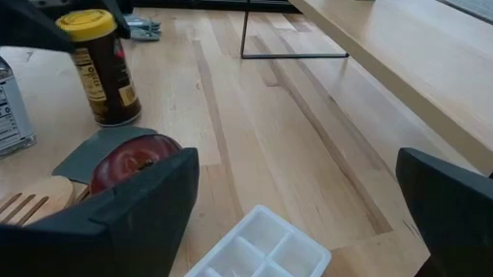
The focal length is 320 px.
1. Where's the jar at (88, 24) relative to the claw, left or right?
left
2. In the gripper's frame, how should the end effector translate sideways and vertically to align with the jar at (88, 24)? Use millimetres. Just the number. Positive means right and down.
-166, -30
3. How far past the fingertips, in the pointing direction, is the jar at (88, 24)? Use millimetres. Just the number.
181
